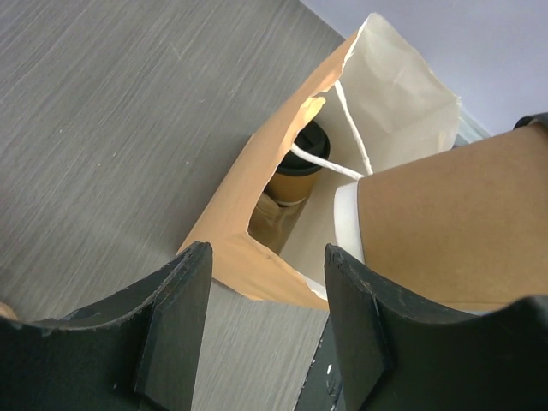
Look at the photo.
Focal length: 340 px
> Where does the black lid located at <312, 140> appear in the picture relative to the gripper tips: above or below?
above
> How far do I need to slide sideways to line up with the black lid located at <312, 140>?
4.9 centimeters right
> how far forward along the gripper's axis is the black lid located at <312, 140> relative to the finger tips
22.6 centimeters
